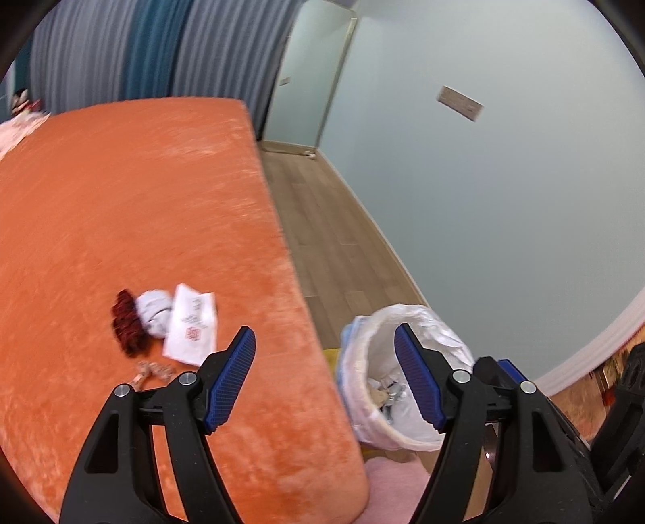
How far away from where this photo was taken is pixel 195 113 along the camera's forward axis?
34.03 inches

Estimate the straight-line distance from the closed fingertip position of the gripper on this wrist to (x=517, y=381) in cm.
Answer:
16.3

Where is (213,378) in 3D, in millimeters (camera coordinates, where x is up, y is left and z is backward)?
(-42, 40, -77)

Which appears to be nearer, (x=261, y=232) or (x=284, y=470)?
(x=284, y=470)

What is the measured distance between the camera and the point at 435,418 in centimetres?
6.4

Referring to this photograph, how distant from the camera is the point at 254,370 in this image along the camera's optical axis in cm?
29.5

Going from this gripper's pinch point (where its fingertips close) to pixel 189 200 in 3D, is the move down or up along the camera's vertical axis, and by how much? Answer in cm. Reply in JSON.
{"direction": "up", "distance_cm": 17.1}

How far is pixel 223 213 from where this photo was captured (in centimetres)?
48.3

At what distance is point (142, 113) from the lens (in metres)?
0.756

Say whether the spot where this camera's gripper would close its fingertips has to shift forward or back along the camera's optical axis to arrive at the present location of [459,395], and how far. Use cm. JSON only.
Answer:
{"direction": "back", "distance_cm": 6.5}

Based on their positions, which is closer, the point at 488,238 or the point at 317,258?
the point at 488,238

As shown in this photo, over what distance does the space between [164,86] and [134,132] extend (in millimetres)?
1067

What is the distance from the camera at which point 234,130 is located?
80.9 centimetres

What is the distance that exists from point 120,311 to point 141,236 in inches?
7.61

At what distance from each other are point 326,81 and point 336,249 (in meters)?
1.494

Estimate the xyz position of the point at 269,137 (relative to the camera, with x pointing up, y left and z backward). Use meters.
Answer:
(1.057, 0.455, -1.888)

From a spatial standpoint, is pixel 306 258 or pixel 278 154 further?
pixel 278 154

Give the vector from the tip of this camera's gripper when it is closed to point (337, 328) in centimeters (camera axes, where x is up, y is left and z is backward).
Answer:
(-23.0, -5.5, -83.9)

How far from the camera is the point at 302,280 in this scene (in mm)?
1075

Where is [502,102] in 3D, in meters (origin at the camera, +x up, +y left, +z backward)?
(0.648, -0.725, -0.649)

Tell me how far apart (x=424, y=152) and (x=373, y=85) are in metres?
0.695

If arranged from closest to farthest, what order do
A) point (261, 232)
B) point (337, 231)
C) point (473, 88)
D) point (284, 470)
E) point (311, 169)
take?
point (284, 470), point (261, 232), point (473, 88), point (337, 231), point (311, 169)

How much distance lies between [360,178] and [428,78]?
792 millimetres

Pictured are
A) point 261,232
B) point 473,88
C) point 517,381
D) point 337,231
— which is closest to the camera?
point 517,381

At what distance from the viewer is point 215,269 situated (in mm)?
383

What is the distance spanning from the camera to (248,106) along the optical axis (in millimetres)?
1586

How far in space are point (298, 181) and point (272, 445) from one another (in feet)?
5.381
